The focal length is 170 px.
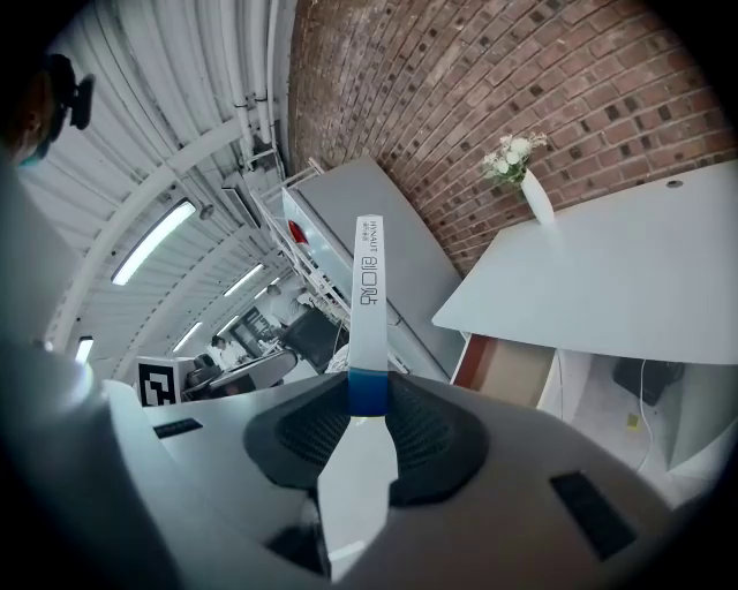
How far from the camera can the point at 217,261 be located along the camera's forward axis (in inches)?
106.58

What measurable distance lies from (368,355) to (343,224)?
79.2 cm

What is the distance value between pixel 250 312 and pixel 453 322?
5.086 m

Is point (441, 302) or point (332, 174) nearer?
point (332, 174)

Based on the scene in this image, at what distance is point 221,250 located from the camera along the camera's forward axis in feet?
8.892

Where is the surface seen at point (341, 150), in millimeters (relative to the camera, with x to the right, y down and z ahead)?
(-198, -1074, 1081)

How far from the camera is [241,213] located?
7.105 ft

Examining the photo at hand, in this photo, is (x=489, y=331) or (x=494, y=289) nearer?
(x=489, y=331)

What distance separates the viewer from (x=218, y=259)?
271.5 cm

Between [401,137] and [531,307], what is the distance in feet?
3.154

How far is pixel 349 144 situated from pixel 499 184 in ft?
3.246

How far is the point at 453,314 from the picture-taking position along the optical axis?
19.54 inches

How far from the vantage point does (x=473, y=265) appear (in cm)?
98.1

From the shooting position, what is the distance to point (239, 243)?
2.875 metres

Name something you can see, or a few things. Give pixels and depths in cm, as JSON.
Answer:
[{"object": "drawer", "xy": [507, 371], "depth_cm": 43.9}, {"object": "box", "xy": [368, 294], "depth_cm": 11.1}]

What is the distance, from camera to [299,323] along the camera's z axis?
5.095 ft

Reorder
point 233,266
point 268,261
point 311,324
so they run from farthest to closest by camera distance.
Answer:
point 268,261 → point 233,266 → point 311,324

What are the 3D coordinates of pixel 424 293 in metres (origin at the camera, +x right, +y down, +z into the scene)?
(0.311, -0.003, 0.931)
